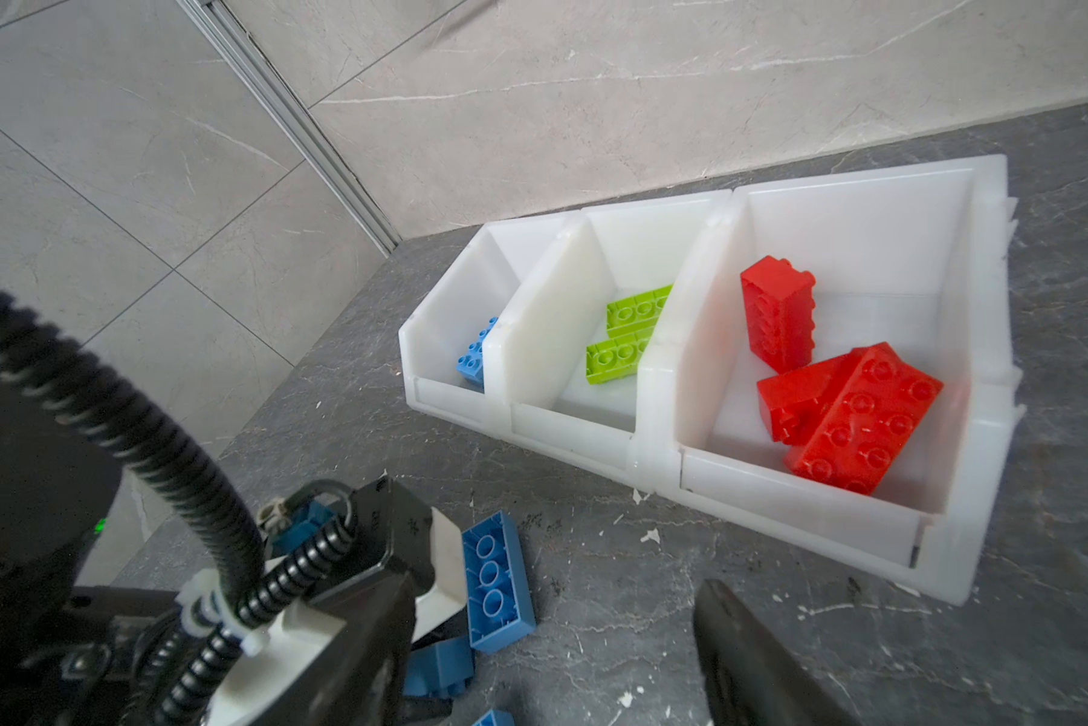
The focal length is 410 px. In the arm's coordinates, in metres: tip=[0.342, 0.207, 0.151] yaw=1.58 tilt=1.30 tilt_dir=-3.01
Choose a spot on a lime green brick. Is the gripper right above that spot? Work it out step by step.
Lime green brick: pixel (634, 313)
Going straight down, the gripper lands at: (681, 700)
Offset right in the image ≈ 0.021 m, after correcting for the viewing angle (in raw pixels, the point is left of the landing spot)
Offset up in the image ≈ 0.232 m
Image right, in the arm's axes = (cos(yaw), sin(yaw)) = (cos(1.58), sin(1.58)) = (-0.009, 1.000)
Image up, in the arm's axes = (-sin(yaw), cos(yaw)) = (-1.000, -0.009)
Move = offset right × image right + offset up × image up = 0.021 × (-0.009, 1.000) + 0.232 × (-1.000, -0.009) = (-0.232, 0.019) m
New position = tip + move = (0.342, 0.207) + (-0.232, 0.019) = (0.110, 0.226) m
Length of the move = √((-0.232)² + 0.019²) = 0.233 m
Lined up (within 0.02 m)? 0.233 ≥ 0.02, so no
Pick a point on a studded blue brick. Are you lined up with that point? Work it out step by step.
Studded blue brick: pixel (501, 618)
Going straight down, the gripper lands at: (681, 700)
Offset right in the image ≈ -0.088 m
Offset up in the image ≈ 0.039 m
Image right, in the arm's axes = (cos(yaw), sin(yaw)) = (cos(1.58), sin(1.58)) = (-0.009, 1.000)
Image up, in the arm's axes = (-sin(yaw), cos(yaw)) = (-1.000, -0.009)
Move = offset right × image right + offset up × image up = -0.088 × (-0.009, 1.000) + 0.039 × (-1.000, -0.009) = (-0.038, -0.088) m
New position = tip + move = (0.342, 0.207) + (-0.038, -0.088) = (0.304, 0.119) m
Length of the move = √((-0.038)² + (-0.088)²) = 0.096 m
Lined up (within 0.02 m)? 0.096 ≥ 0.02, so no
